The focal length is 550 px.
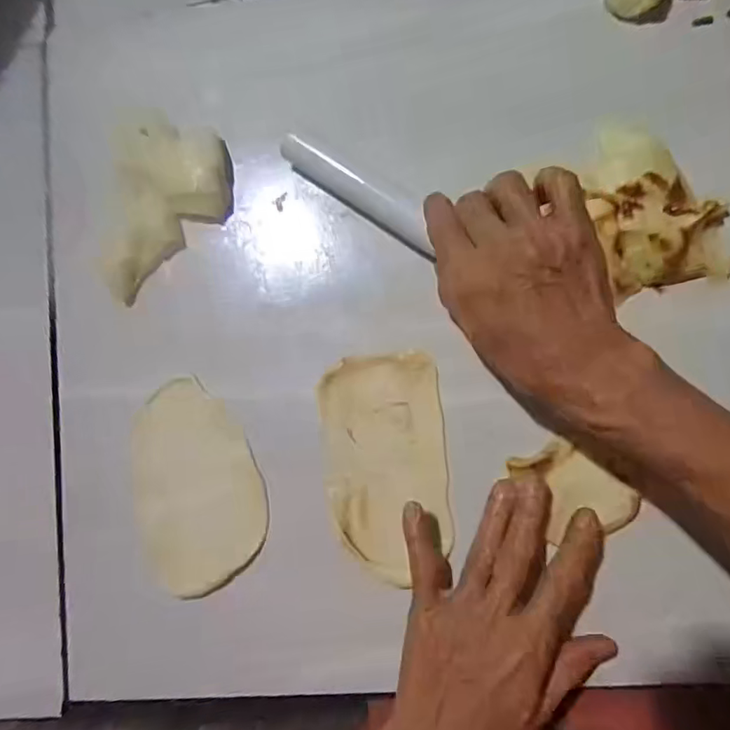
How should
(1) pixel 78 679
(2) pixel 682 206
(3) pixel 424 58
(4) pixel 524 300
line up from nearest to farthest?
(4) pixel 524 300, (2) pixel 682 206, (1) pixel 78 679, (3) pixel 424 58

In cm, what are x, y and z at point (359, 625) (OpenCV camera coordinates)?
(-0.5, 20.7, 43.3)

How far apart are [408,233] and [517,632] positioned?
25.0 centimetres

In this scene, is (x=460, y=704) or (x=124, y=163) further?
(x=124, y=163)

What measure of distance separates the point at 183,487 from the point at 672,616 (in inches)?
12.96

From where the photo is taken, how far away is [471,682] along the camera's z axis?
290 mm

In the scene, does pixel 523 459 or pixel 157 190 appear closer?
pixel 523 459

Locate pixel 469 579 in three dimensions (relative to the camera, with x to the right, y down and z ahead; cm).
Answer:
(6.1, 12.5, 32.0)

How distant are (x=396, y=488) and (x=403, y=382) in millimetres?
70

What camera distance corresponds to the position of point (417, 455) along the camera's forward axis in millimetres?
362

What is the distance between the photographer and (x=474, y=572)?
32.1cm

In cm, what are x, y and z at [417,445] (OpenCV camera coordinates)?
(3.5, 5.3, 36.2)

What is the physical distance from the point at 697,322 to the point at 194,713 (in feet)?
1.483

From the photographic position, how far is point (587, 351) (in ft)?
0.901

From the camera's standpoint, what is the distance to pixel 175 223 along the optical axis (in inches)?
15.53

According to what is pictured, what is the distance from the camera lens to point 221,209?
39.2 centimetres

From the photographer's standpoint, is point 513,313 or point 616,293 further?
point 616,293

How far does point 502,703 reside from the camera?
0.284 metres

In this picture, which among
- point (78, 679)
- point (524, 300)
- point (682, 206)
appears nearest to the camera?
point (524, 300)

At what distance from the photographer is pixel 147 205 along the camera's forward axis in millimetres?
388

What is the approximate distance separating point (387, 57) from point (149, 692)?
1.782ft

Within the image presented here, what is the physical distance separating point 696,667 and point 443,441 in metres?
0.196

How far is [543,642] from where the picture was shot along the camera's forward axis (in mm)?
291
